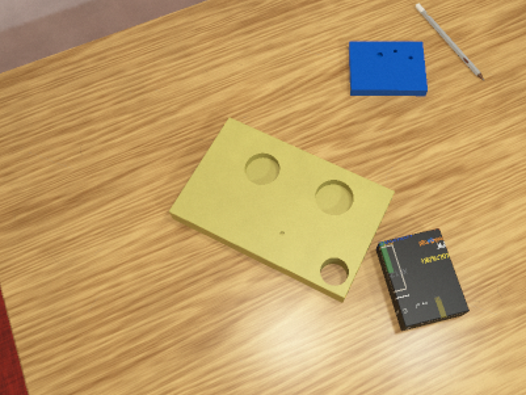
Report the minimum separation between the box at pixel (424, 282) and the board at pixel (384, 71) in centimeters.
about 17 cm
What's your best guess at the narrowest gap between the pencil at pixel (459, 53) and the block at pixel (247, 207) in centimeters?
about 19 cm
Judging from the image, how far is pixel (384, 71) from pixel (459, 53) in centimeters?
about 10 cm
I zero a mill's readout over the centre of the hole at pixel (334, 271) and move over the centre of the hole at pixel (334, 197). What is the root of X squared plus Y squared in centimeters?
about 8 cm
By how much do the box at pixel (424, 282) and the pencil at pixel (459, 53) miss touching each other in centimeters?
about 21 cm
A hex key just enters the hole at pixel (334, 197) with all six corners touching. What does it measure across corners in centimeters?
about 4 cm
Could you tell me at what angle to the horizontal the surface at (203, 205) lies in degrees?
about 0°
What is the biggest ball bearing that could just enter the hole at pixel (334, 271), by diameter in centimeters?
about 3 cm
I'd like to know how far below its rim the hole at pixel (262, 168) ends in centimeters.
about 1 cm
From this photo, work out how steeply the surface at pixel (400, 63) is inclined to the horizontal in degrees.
about 0°
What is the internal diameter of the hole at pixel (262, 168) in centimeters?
about 4 cm
